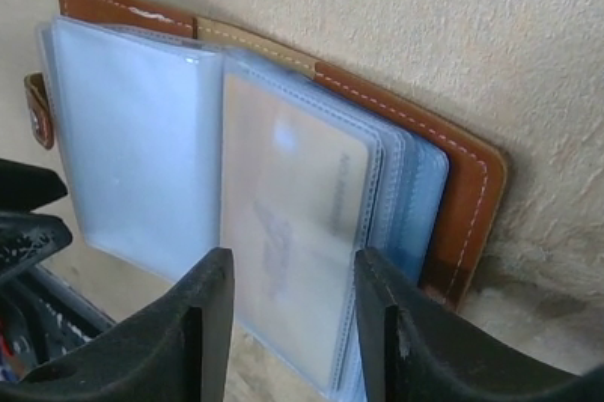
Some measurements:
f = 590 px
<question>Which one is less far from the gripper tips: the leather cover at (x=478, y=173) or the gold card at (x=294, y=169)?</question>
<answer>gold card</answer>
